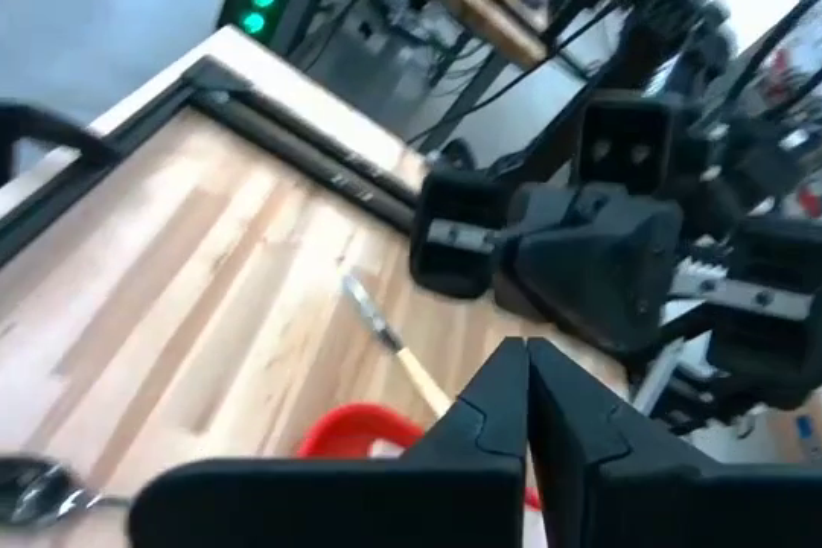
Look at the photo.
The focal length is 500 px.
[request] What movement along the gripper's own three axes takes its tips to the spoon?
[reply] Left: 29.2 cm, then down: 18.1 cm, then forward: 14.8 cm.
